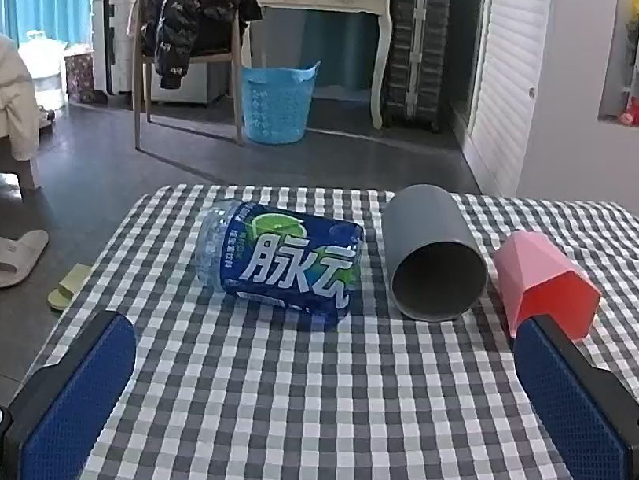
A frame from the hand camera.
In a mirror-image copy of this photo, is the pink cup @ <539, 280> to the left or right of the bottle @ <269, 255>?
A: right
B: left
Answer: B
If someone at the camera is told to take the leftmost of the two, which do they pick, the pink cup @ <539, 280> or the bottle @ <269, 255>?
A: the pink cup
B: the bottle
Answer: B
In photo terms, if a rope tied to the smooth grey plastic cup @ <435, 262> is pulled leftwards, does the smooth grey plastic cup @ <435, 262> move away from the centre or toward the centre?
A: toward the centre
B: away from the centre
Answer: A
